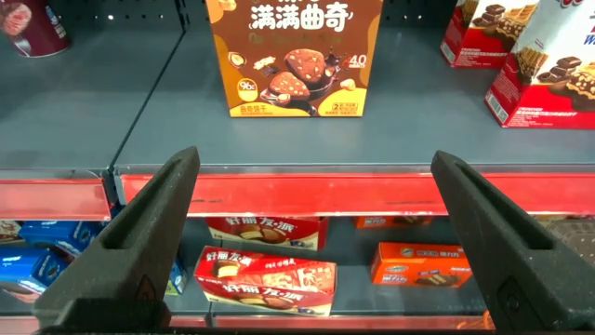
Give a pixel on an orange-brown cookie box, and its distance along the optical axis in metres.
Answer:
[297,56], 0.264 metres

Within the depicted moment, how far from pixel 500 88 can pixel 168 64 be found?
15.35 inches

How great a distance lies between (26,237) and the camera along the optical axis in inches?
22.29

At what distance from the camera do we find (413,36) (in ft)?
1.461

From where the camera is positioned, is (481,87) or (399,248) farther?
(399,248)

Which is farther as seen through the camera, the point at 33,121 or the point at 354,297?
the point at 354,297

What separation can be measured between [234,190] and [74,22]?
0.445 m

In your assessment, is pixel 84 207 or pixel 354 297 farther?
pixel 354 297

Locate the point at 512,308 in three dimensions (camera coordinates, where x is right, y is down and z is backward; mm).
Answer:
(55, 36, -77)

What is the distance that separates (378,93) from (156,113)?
0.247 meters

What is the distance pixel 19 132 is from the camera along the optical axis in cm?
31.1

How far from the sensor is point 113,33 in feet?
1.536

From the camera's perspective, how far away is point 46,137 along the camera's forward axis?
0.305m

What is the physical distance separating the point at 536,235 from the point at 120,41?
0.534m

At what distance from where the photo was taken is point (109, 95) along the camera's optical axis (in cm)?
35.4

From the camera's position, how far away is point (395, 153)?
0.914 feet

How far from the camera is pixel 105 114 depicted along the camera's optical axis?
12.93 inches

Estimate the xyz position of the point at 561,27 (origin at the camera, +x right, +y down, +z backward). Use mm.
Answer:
(206, -108, -235)
